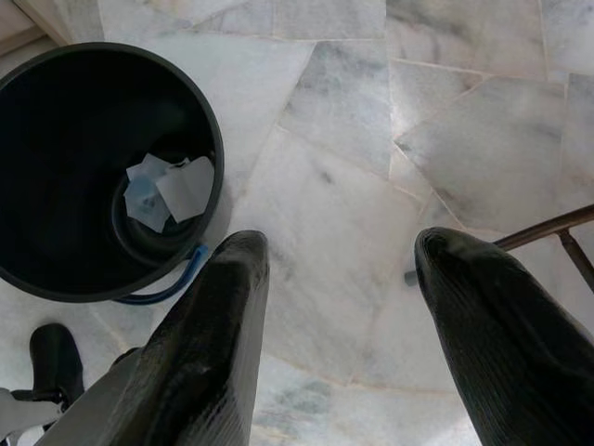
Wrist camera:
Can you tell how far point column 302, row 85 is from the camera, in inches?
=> Its depth is about 27.7 in.
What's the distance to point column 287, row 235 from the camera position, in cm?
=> I'd estimate 68.0 cm.
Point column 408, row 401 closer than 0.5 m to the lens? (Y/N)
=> N.
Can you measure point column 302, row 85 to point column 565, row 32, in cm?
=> Roughly 52.8 cm.
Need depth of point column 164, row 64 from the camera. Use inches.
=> Depth: 16.7 in.
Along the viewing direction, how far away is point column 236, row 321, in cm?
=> That's 6.2 cm.
